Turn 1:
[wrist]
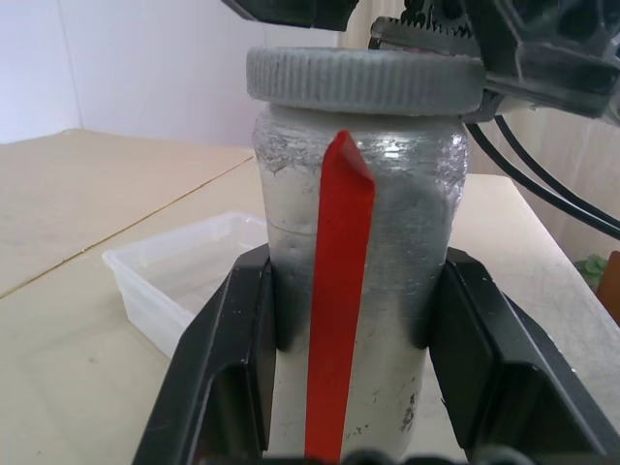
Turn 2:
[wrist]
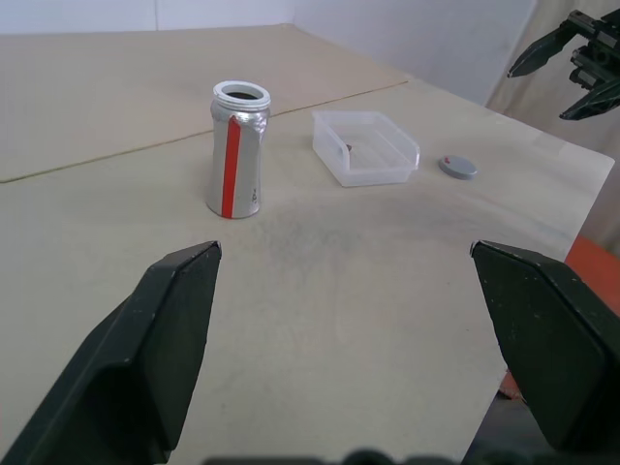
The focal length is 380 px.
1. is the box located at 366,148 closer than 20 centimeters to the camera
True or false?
false
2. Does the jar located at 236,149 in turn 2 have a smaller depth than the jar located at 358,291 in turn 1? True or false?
false
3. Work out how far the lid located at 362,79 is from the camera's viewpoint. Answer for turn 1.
~6.1 centimeters
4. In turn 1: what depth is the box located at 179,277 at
~26.6 centimeters
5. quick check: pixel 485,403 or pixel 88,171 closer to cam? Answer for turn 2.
pixel 485,403
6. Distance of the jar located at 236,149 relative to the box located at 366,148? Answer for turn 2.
~23.6 centimeters
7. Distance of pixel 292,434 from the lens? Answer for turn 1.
~9.3 centimeters
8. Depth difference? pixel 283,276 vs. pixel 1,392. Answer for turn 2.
~10.0 centimeters
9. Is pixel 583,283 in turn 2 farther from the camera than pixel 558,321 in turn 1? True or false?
false
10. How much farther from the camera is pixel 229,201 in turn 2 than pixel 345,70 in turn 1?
26.5 centimeters
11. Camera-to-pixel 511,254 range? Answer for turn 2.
~8.6 centimeters
